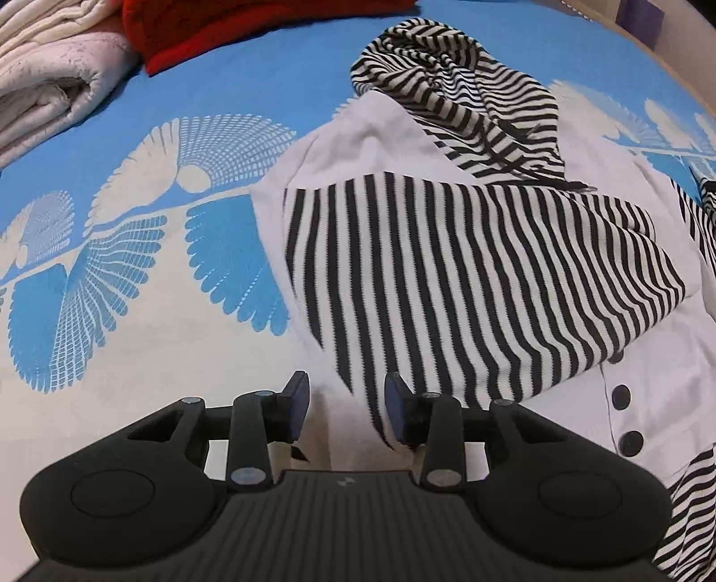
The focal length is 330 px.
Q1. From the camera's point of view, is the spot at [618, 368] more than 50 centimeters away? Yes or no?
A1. no

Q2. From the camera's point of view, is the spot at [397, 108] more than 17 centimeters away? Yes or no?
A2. yes

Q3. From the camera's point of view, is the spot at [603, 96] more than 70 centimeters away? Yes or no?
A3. no

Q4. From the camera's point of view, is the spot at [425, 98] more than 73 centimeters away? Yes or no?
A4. no

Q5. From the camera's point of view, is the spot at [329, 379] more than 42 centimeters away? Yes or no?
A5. no

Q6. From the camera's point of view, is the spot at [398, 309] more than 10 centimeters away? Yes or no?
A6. yes

